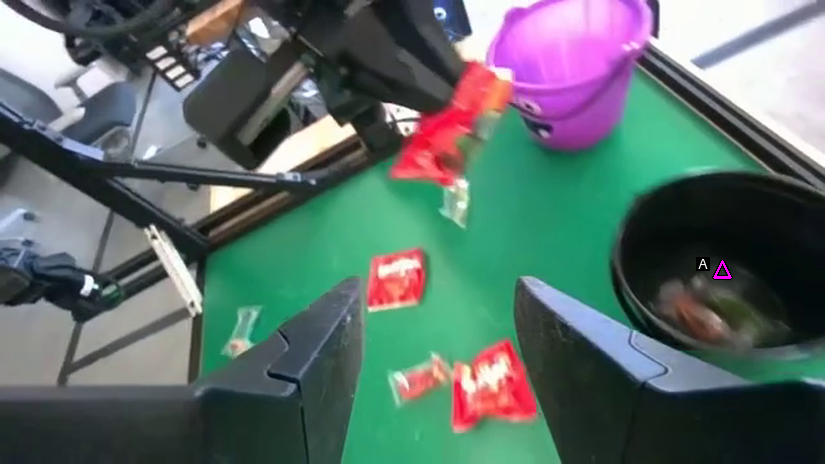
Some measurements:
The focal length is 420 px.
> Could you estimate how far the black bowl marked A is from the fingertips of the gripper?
around 37.3 cm
